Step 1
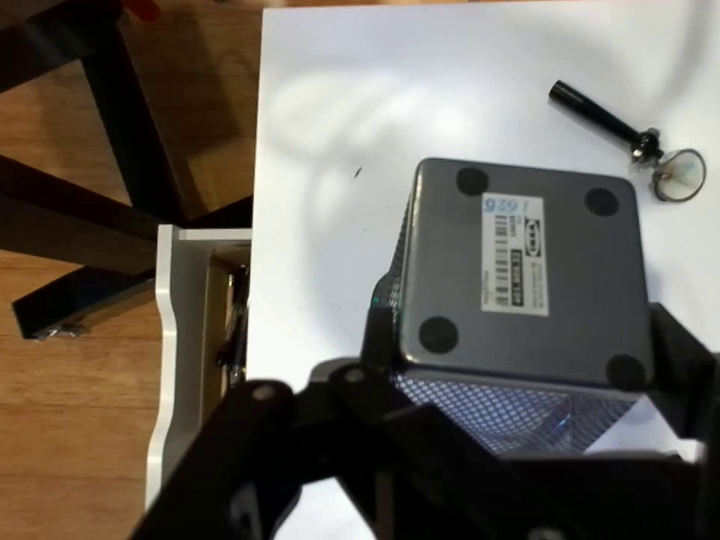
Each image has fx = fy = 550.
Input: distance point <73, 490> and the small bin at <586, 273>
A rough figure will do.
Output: Approximately 128cm.
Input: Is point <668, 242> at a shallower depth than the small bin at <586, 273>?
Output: Nope.
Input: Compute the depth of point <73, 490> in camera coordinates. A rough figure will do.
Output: Approximately 117cm.
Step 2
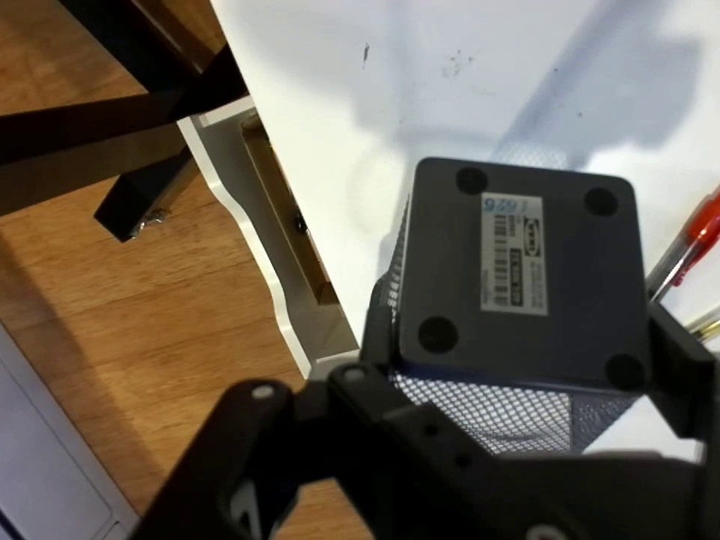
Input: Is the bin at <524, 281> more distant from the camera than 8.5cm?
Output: Yep.
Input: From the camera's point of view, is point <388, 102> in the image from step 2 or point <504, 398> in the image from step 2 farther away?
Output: Point <388, 102> in the image from step 2.
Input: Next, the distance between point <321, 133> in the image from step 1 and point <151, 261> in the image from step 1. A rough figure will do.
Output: Approximately 68cm.
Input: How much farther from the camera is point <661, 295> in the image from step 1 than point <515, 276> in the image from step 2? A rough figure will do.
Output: 14cm.
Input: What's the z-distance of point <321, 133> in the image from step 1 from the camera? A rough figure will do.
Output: Approximately 34cm.
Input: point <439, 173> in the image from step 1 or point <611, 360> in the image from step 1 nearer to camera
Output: Point <611, 360> in the image from step 1.
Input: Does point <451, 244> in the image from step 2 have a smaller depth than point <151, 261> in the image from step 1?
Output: Yep.
